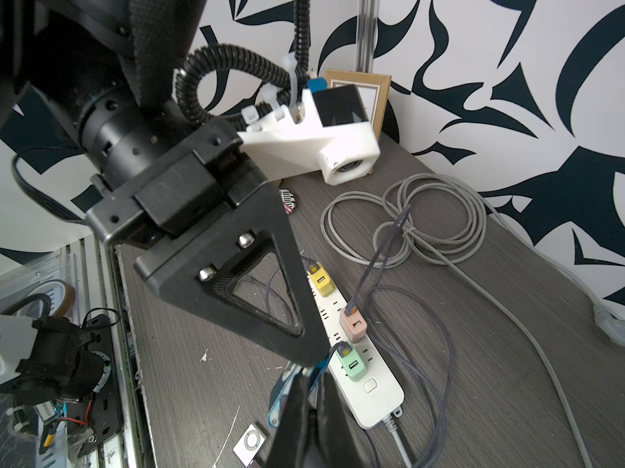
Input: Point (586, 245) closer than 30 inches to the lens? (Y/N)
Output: Y
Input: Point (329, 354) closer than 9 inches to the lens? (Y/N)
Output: Y
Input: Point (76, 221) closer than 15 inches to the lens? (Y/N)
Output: N
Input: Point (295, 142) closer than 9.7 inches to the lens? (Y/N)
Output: Y
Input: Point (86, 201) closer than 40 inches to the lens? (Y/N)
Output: Y
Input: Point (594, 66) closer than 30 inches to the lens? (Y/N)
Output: Y
